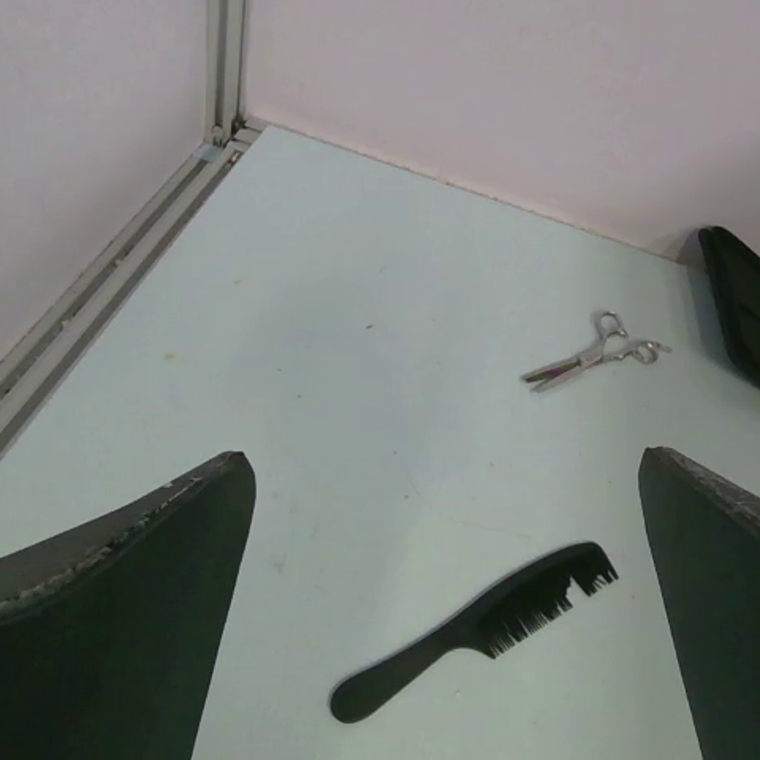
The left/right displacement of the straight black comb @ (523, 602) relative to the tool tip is 4.6 centimetres right.
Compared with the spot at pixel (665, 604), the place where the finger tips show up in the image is higher.
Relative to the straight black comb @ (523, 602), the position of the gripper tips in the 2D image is higher.
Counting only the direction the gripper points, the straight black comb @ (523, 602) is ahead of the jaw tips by 8.4 centimetres.
